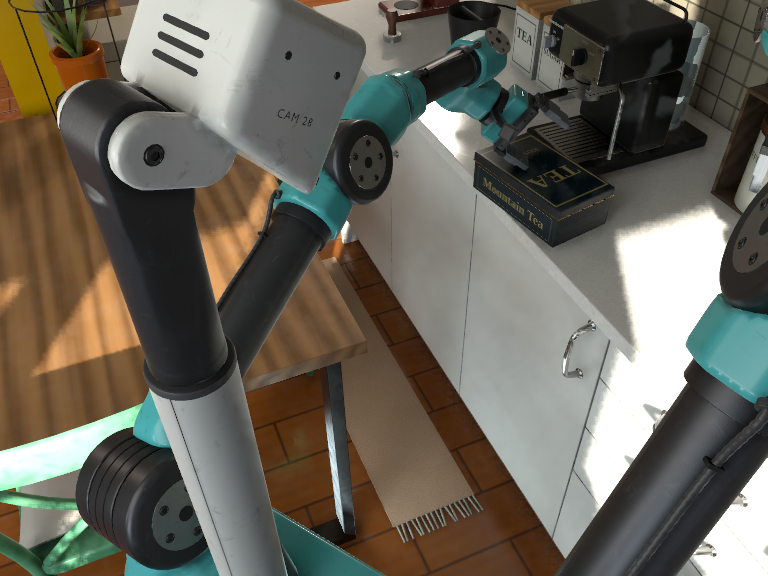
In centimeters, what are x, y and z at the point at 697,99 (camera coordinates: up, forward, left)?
(42.8, 159.6, -71.1)

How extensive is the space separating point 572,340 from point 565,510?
0.507 metres

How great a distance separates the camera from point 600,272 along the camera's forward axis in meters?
1.198

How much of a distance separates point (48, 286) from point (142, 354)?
0.954 ft

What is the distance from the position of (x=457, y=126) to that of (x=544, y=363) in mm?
556

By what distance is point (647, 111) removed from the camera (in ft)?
4.424

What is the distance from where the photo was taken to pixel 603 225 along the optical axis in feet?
4.247

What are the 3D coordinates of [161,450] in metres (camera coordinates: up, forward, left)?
(-0.173, 0.749, 0.237)

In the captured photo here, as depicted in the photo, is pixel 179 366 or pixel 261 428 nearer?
pixel 179 366

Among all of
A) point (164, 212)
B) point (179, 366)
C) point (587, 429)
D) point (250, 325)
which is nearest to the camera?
point (164, 212)

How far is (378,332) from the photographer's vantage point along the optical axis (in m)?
2.359

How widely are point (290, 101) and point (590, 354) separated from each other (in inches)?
41.75

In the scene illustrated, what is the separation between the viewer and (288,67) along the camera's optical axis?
0.298 m

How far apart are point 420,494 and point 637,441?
83.5 centimetres

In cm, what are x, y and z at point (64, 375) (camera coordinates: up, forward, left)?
(-14.8, 119.2, 54.1)

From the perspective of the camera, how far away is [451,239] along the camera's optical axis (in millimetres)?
1712

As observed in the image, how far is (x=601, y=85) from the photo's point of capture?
127.2 centimetres

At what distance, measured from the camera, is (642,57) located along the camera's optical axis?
1257mm

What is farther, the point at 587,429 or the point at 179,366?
the point at 587,429

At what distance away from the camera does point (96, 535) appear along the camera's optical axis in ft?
4.390

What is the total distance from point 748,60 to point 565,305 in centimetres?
66.2

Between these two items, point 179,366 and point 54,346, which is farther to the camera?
point 54,346

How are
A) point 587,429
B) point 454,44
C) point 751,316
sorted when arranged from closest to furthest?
point 751,316, point 454,44, point 587,429
